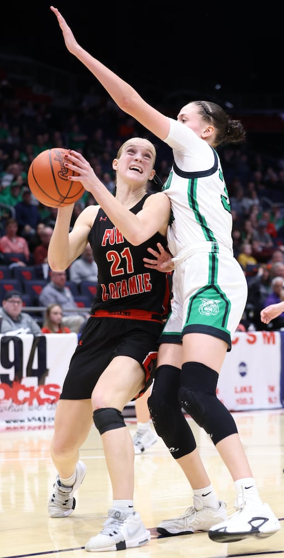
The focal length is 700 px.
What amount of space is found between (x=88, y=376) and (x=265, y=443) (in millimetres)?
3696

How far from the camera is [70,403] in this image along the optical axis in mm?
3631

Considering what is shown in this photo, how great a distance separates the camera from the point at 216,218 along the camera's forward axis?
11.1 ft

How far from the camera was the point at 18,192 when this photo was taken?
12867 mm

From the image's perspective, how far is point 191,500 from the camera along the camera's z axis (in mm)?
4352

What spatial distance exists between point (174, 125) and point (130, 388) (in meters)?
1.27

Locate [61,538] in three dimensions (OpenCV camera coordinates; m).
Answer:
(-0.39, 1.26, 3.42)

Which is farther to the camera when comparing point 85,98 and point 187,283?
point 85,98

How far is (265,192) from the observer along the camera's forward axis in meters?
20.0

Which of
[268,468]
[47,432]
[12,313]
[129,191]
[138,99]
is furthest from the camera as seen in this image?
[12,313]

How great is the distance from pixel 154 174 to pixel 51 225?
841 cm

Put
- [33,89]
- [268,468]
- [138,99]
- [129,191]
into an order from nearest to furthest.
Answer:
[138,99] → [129,191] → [268,468] → [33,89]

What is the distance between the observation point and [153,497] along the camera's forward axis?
4465 millimetres

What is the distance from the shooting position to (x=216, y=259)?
3.31m

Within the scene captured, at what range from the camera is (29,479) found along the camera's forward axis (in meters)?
5.01

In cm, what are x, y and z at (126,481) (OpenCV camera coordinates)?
(-7, 94, 324)

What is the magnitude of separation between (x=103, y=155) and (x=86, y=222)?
1296 centimetres

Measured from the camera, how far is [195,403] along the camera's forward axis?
3088mm

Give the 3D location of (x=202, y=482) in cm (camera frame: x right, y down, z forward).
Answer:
(31, 104, 359)

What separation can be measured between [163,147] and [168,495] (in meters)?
15.1

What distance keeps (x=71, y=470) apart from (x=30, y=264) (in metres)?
8.04

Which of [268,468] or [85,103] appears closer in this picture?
[268,468]

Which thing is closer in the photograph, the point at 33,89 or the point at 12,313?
the point at 12,313
